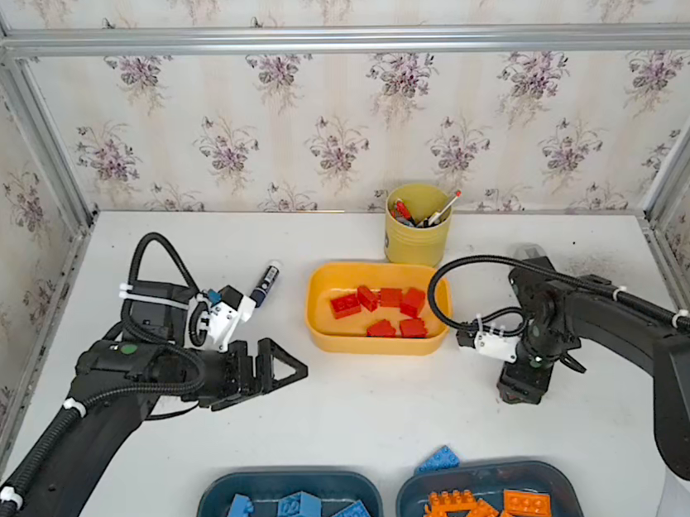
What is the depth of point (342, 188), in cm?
124.1
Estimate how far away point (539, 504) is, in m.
0.85
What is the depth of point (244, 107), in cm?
109.7
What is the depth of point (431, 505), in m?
0.84
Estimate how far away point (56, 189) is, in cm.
116.9
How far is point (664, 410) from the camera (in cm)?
55.1
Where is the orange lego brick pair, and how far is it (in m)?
(539, 505), 0.847 m
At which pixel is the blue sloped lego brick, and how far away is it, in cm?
(305, 506), 82.9 cm
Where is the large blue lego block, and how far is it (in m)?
(354, 516), 0.831 m
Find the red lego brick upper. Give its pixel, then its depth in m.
(344, 307), 1.063 m
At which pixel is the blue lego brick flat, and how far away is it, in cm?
(241, 509), 82.2 cm
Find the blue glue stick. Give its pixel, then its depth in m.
(270, 275), 1.113 m
